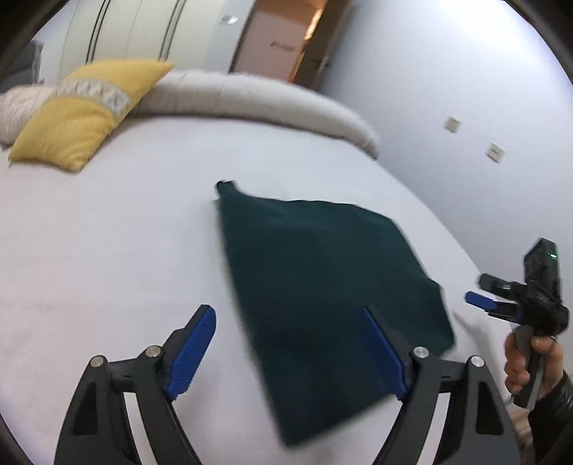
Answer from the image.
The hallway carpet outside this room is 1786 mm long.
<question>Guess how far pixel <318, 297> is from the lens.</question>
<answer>about 20.9 cm</answer>
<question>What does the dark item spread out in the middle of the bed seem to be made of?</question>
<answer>Soft fabric</answer>
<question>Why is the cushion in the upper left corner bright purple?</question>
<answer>The cushion there isn't purple; it's a mustard yellow.</answer>
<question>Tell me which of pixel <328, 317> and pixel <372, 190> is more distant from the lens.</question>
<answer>pixel <372, 190></answer>
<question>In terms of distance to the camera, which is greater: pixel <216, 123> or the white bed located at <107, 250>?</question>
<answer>pixel <216, 123></answer>
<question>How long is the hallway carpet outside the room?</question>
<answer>The hallway carpet is 1786 mm long.</answer>
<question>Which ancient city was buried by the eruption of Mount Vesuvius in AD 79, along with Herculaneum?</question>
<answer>Pompeii</answer>
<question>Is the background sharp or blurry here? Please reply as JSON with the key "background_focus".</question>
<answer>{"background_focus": "blurry"}</answer>
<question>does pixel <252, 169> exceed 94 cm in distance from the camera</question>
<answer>nope</answer>
